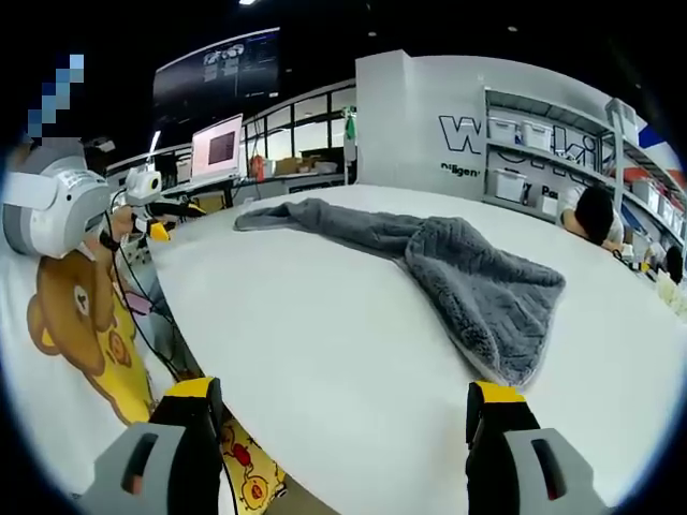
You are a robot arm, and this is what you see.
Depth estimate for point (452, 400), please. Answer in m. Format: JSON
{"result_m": 0.122}
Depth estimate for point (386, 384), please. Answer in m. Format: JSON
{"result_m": 0.140}
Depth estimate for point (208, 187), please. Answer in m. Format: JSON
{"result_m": 0.639}
